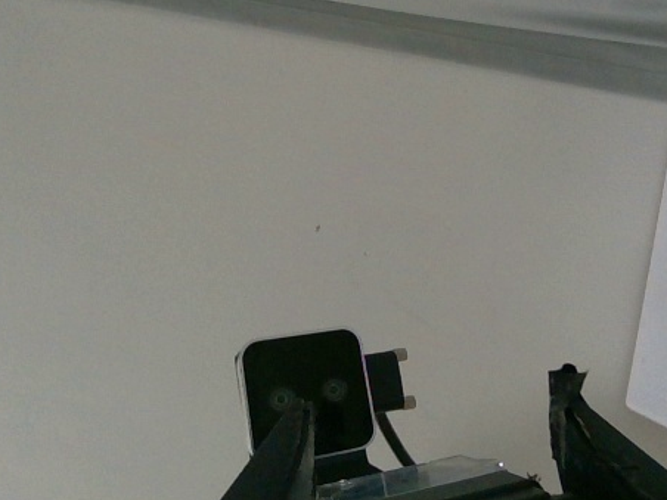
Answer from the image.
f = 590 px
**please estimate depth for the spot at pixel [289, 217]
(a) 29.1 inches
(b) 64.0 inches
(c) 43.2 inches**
(a)

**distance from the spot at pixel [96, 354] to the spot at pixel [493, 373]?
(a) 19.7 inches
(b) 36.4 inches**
(a)

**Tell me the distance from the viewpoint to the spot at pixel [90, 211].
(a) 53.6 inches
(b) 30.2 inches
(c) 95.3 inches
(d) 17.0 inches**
(b)

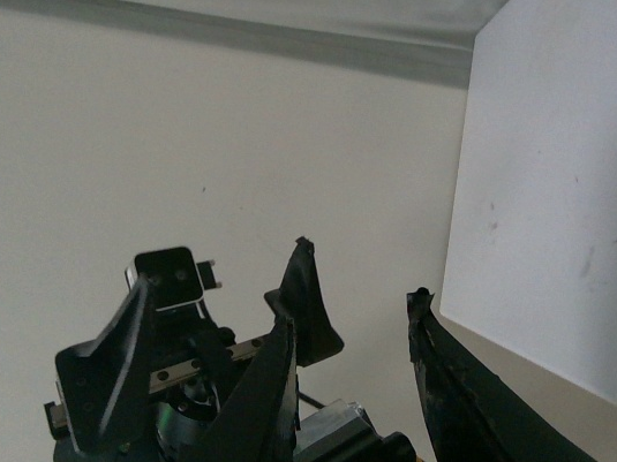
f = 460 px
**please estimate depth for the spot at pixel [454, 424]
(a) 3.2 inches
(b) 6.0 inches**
(a)

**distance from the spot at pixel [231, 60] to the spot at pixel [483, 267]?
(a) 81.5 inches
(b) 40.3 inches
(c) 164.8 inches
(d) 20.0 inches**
(d)

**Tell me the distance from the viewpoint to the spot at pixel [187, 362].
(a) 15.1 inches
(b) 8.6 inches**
(b)

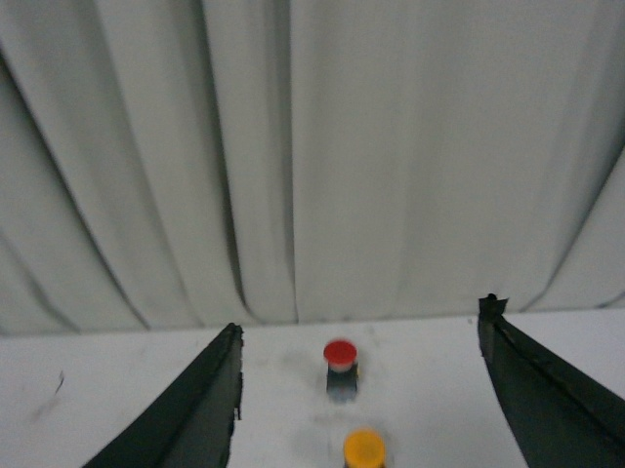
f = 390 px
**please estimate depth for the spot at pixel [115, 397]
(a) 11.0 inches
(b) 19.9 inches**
(b)

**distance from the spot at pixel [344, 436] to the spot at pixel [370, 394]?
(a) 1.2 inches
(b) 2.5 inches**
(b)

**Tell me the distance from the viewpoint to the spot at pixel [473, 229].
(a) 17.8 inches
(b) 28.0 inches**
(a)

